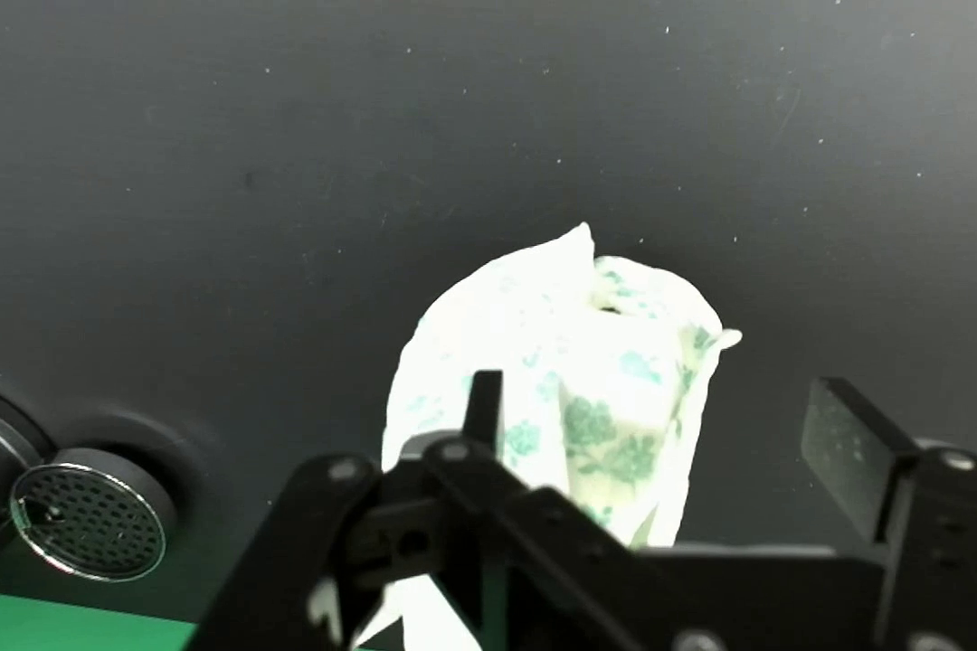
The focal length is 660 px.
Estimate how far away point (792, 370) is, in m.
0.358
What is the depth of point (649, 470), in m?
0.211
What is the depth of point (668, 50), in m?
0.286
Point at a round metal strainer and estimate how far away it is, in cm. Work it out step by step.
Pixel: (90, 521)
Edge pixels: (13, 488), (166, 538)
Span in the image = √((166 - 13)² + (538 - 488)²) = 161 px
Physical span ≈ 9.1 cm
Distance = focal length × physical span / span in the image = 660 × 9.1 / 161 = 37.3 cm
